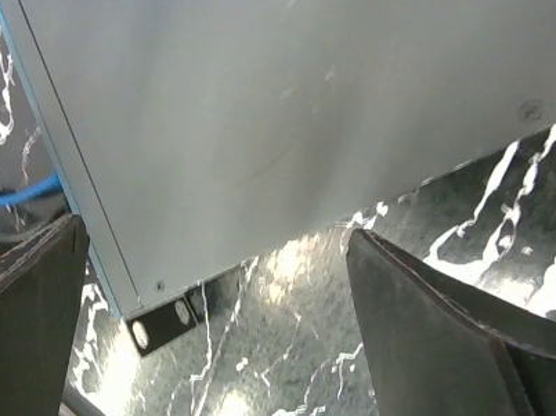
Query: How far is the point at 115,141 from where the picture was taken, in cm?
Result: 23.0 centimetres.
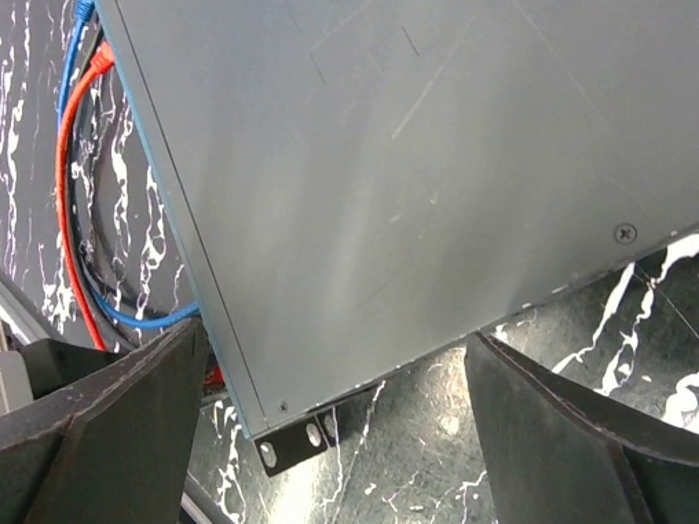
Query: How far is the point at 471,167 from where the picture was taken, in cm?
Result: 17.3 centimetres.
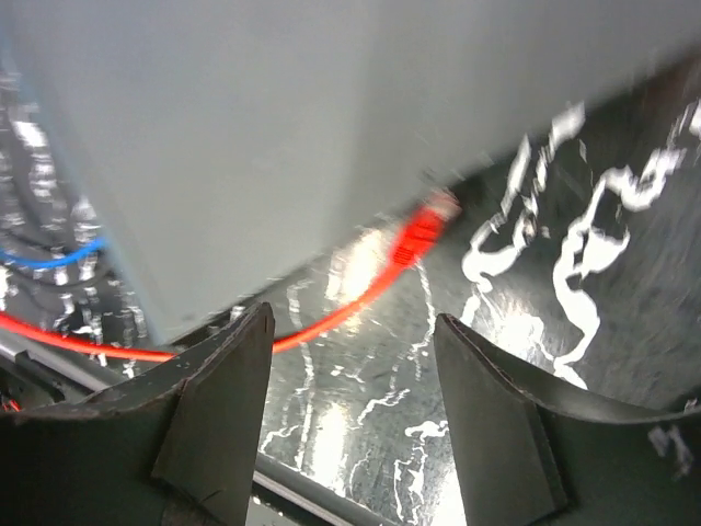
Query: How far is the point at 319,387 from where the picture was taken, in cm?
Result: 26.7 centimetres.
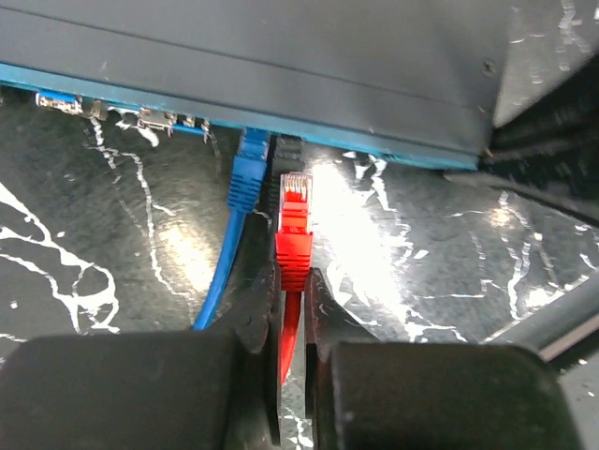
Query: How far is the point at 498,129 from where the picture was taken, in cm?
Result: 13.3 centimetres.
